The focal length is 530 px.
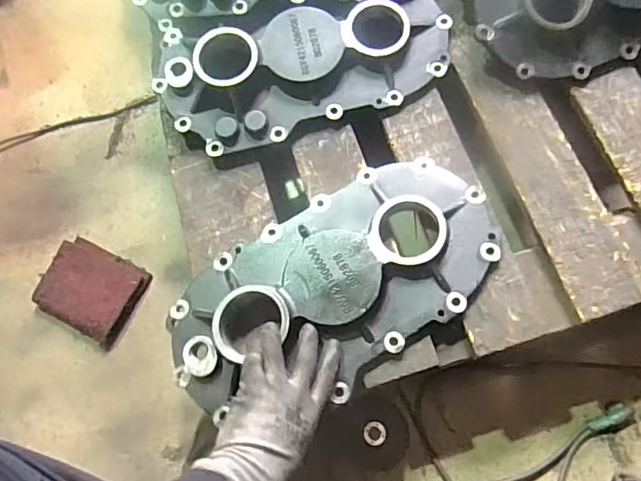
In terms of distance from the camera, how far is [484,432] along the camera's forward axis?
69.4 cm

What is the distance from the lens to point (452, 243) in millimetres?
624

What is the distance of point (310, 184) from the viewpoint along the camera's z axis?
68.3 cm

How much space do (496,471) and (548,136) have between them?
0.433m

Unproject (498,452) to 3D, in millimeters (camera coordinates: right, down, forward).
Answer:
(230, 270, 684)

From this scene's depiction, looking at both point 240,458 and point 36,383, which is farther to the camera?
point 36,383

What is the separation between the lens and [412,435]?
70.1cm

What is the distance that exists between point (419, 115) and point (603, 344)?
1.302 ft

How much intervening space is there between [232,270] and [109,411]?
30.6 cm

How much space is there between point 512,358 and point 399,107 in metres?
0.373

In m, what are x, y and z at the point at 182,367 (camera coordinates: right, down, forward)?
(-0.156, 0.144, 0.619)

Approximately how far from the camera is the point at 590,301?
592 mm

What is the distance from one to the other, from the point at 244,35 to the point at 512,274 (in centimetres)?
45.5

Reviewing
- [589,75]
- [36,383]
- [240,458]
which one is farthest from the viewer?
[36,383]

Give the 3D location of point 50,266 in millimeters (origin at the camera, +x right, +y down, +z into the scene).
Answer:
(-414, 38, 835)

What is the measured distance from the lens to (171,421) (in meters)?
0.758

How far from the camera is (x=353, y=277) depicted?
23.68 inches

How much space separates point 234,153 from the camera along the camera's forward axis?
0.696 metres

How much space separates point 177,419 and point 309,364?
0.300m

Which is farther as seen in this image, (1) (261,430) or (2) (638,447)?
(2) (638,447)

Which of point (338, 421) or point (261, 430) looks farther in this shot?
point (338, 421)

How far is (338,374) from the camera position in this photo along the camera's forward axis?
592mm

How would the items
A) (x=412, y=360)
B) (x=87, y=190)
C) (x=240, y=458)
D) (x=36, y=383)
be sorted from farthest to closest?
(x=87, y=190), (x=36, y=383), (x=412, y=360), (x=240, y=458)
